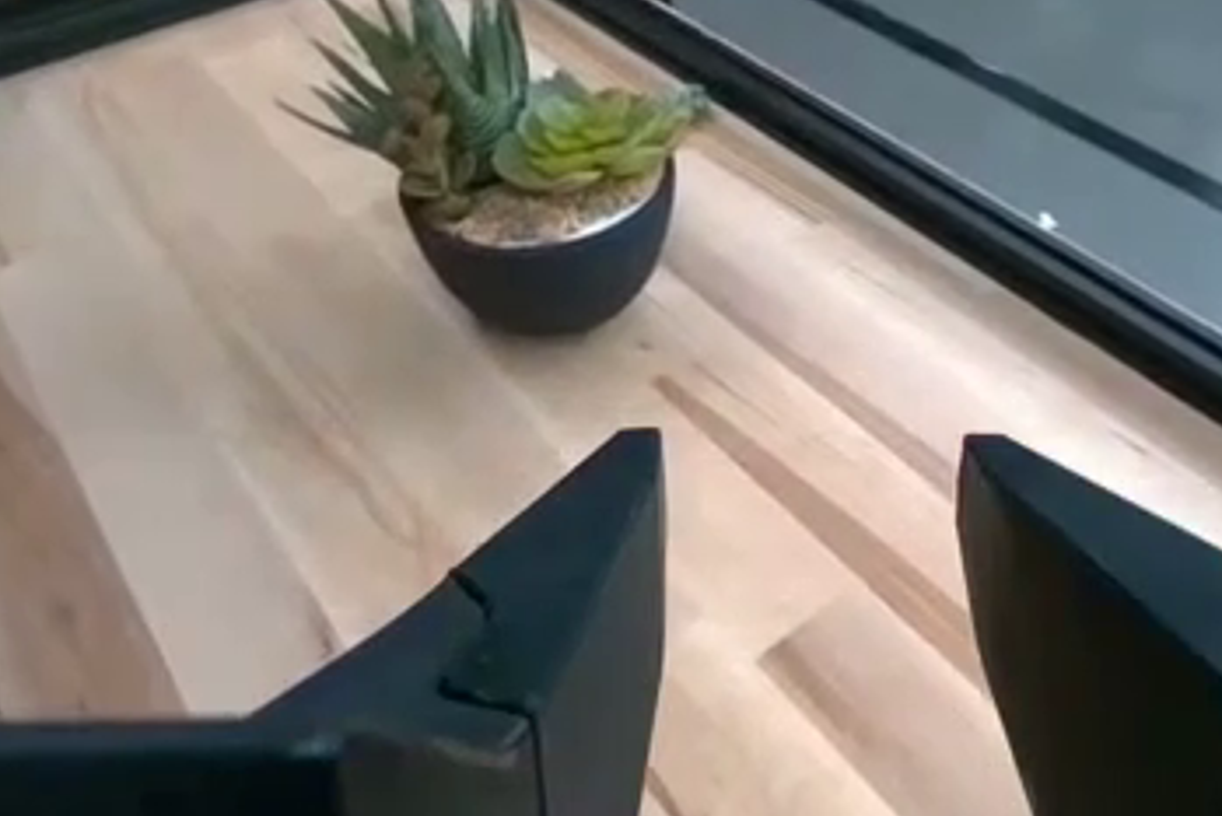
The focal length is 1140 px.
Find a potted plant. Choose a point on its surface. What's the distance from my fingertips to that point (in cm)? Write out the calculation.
Where the fingertips would meet: at (832, 470), depth ≈ 10.9 cm
Potted plant: at (533, 166), depth ≈ 39.9 cm
Ahead = object depth - fingertip depth = 39.9 - 10.9 = 29.0 cm
Right of the fingertips ≈ -7.7 cm
Down from the fingertips ≈ -5.7 cm
Distance = √(ahead² + right² + down²) = √(29.0² + (-7.7)² + (-5.7)²) = 30.5 cm
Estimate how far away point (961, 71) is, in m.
2.304
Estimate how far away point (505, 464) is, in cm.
38.8
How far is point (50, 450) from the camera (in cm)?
39.5
